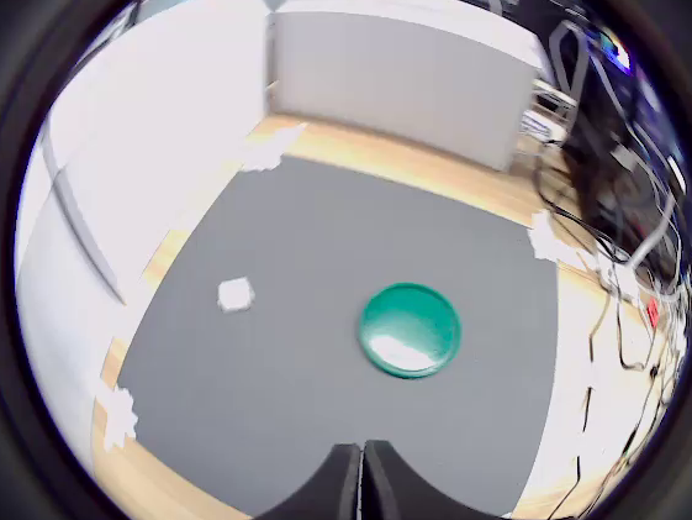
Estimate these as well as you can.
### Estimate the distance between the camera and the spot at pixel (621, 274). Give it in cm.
31.7

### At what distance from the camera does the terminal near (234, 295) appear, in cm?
29.0

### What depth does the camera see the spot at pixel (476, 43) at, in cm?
28.2

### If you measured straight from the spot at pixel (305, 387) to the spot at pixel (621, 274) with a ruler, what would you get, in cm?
42.6

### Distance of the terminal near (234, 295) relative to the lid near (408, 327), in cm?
15.0

